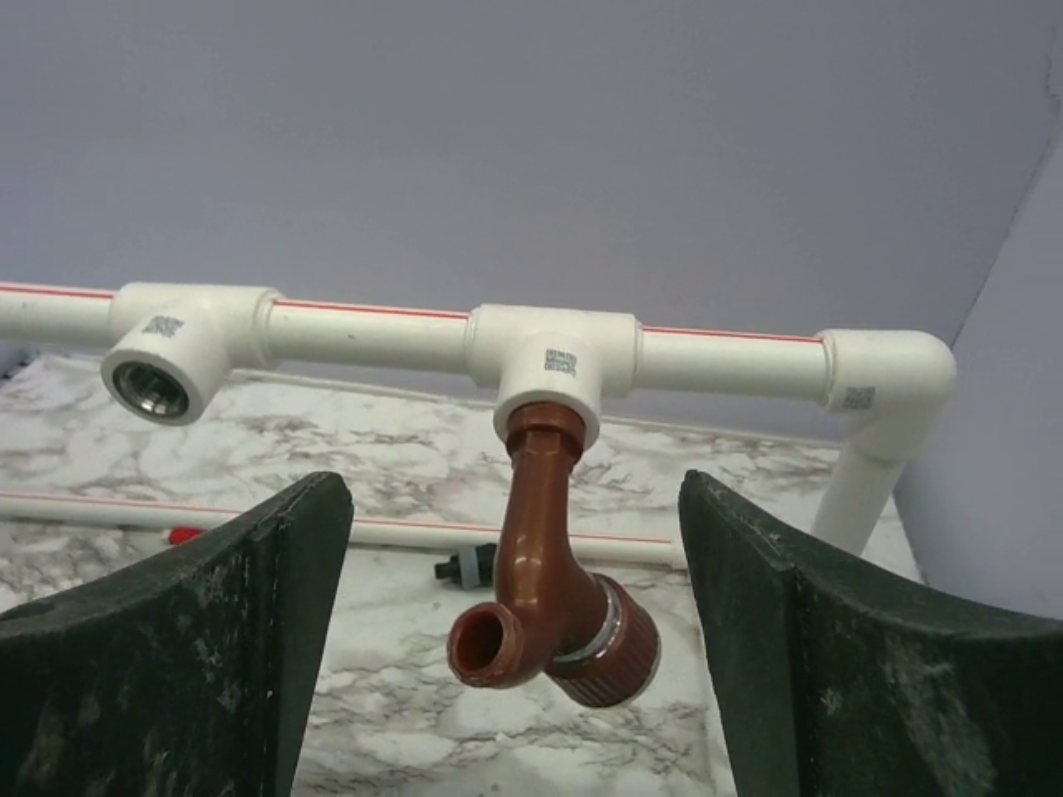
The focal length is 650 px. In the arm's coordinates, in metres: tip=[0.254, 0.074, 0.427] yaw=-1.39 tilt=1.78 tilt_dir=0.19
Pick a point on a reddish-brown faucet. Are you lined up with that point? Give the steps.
Reddish-brown faucet: pixel (562, 621)
Going straight down, the gripper lands at: (512, 596)
Gap right in the picture ~ 0.014 m
Gap up in the picture ~ -0.003 m
Picture right, in the arm's axes = (cos(yaw), sin(yaw)) = (cos(-1.39), sin(-1.39)) = (0.180, -0.984)
Picture up, in the arm's axes = (-sin(yaw), cos(yaw)) = (0.984, 0.180)
Move = gap right * picture right + gap up * picture up = 0.014 * (0.180, -0.984) + (-0.003) * (0.984, 0.180) = (0.000, -0.014) m
Target = tip + move = (0.254, 0.074) + (0.000, -0.014) = (0.254, 0.060) m
Length of the move = sqrt(0.000**2 + (-0.014)**2) = 0.014 m
Lined up (within 0.02 m)? 0.014 < 0.02, so yes
